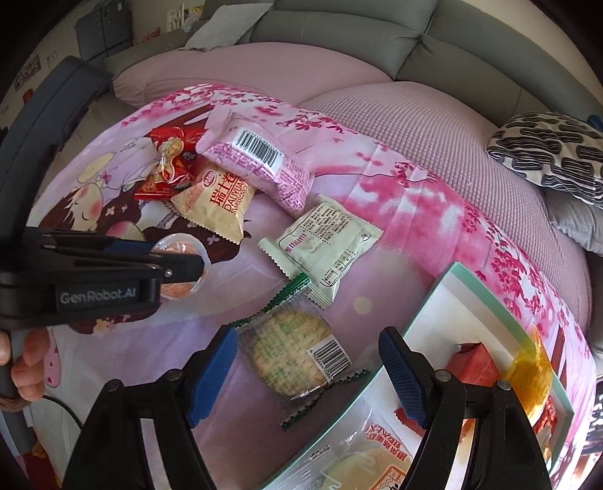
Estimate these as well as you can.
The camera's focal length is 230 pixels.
### Give the 3D distance separating the pink-covered sofa seat at (414, 124) and the pale green packet at (323, 241). Answer in centimeters.
29.7

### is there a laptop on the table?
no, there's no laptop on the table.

### please estimate depth for the pink packet at (256, 162)
Answer in centimeters.
14.6

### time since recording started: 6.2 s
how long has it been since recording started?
6.2 s

### Find the depth of the pink-covered sofa seat at (414, 124). Answer in centimeters.
29.4

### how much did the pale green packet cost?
can't tell from the photo

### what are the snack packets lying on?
a pink and white patterned cloth

### Need the farther of the surface at (205, 89) and the teal-rimmed white box at (485, 298) from the camera.
surface at (205, 89)

